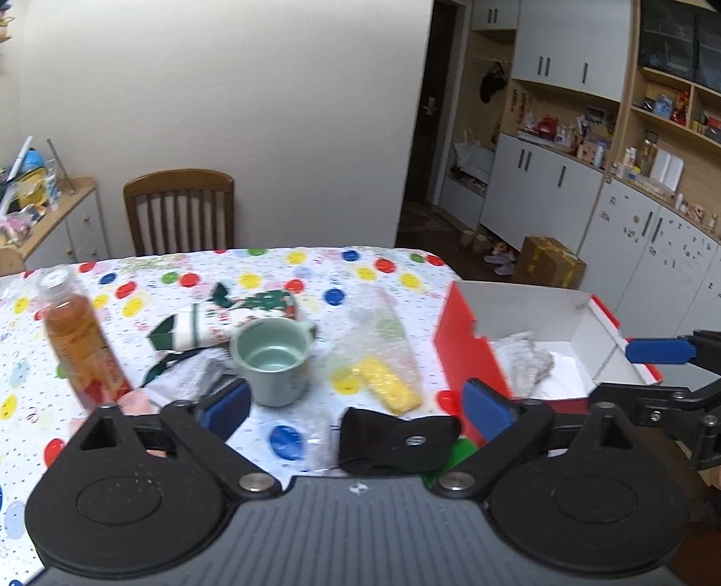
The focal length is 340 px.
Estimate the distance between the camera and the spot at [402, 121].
roughly 127.0 cm
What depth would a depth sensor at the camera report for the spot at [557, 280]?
roughly 171.9 cm
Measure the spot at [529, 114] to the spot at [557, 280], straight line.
roughly 149.0 cm
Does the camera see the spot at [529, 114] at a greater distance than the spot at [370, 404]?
yes
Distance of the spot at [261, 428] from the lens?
roughly 34.3 cm
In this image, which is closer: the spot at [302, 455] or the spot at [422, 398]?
the spot at [302, 455]
